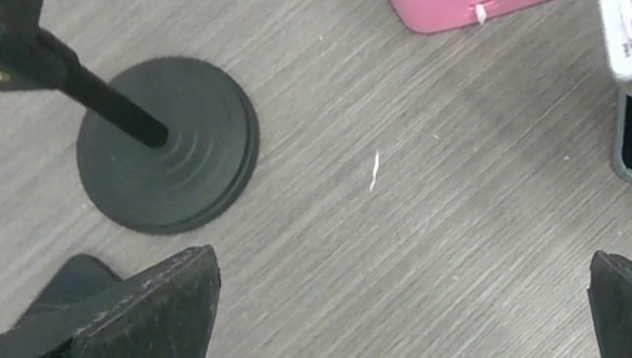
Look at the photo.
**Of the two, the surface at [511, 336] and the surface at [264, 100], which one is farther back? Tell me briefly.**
The surface at [264, 100], I'd say.

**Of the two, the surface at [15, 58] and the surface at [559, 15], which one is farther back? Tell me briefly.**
The surface at [559, 15], I'd say.

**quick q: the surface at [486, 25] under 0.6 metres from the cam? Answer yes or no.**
Yes.

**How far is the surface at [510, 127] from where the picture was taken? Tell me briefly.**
Looks like 0.372 metres.

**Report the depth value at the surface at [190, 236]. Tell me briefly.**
Approximately 0.401 metres.

